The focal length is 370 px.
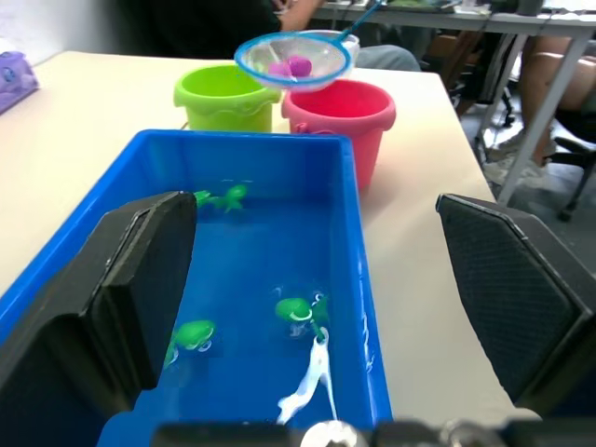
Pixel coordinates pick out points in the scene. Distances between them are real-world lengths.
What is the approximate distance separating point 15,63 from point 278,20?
21.73 inches

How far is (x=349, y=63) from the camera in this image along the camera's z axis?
344 mm

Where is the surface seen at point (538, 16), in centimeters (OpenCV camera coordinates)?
(69.9, -59.0, 101.6)

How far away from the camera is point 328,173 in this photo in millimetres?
320

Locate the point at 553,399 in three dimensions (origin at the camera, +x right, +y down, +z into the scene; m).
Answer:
(0.045, 0.031, 0.061)

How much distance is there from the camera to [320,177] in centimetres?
32.2

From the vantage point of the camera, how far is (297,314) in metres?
0.235

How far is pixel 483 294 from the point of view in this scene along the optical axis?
0.077m

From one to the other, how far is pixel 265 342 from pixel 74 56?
2.626ft

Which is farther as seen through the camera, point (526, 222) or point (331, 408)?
point (331, 408)

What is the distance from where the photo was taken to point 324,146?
308 mm

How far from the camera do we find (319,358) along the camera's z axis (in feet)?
0.706

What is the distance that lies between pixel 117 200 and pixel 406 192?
27.0 centimetres

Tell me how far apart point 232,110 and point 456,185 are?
24.7 cm

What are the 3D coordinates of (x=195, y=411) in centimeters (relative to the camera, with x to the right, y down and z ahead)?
(-5.3, 10.1, 19.2)

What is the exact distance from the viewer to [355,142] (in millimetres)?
322

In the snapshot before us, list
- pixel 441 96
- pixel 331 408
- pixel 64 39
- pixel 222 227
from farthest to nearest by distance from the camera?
pixel 64 39 > pixel 441 96 > pixel 222 227 > pixel 331 408

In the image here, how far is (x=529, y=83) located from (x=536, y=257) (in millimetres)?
1506

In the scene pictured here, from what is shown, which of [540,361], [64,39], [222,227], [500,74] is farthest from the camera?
[500,74]

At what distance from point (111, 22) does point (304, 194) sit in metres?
0.840

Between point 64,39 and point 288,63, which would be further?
point 64,39

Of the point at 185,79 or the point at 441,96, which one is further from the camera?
the point at 441,96

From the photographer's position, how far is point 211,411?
0.192 meters
